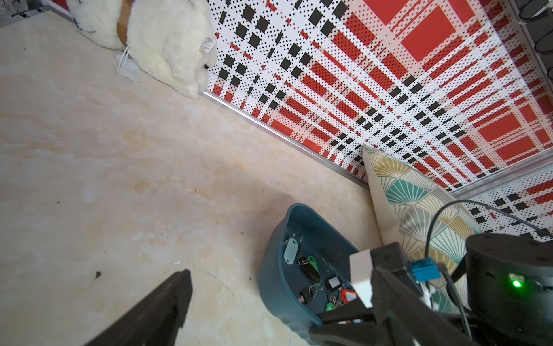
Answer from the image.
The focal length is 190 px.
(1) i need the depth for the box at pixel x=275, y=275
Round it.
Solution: around 23 centimetres
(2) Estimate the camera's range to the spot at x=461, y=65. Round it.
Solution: around 42 centimetres
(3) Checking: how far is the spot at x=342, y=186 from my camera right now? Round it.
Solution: around 57 centimetres
